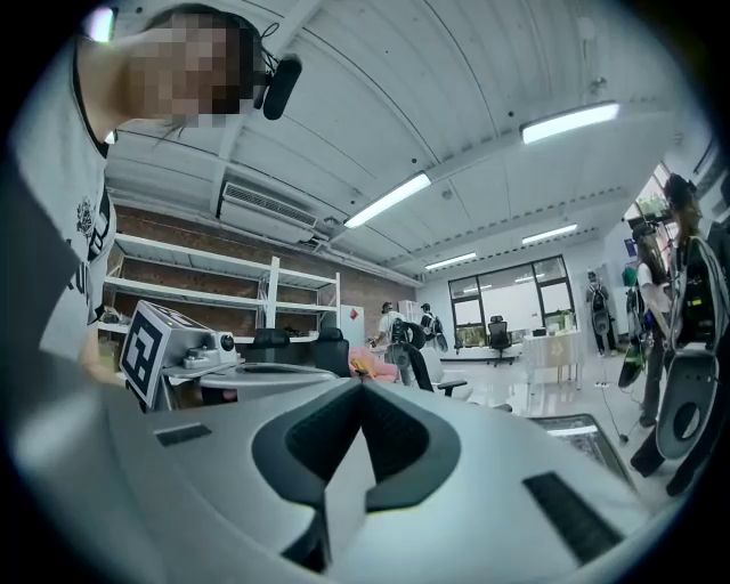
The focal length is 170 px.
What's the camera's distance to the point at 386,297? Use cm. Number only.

422.4

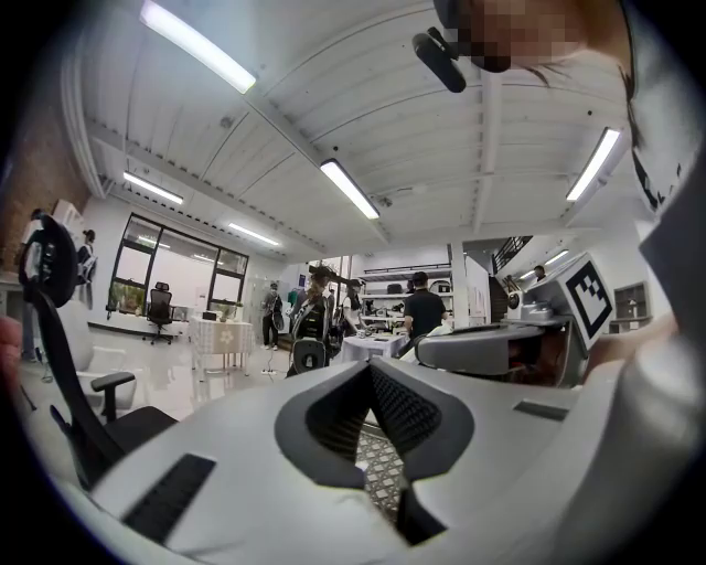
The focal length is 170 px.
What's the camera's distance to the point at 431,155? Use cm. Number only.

152.1

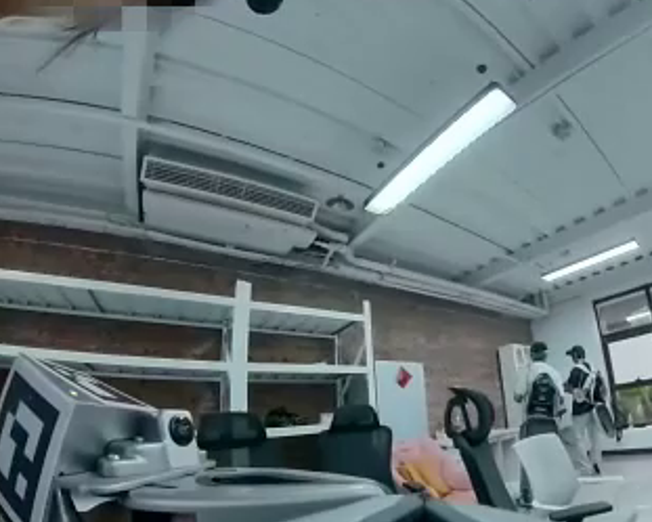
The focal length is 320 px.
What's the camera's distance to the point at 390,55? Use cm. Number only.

154.4

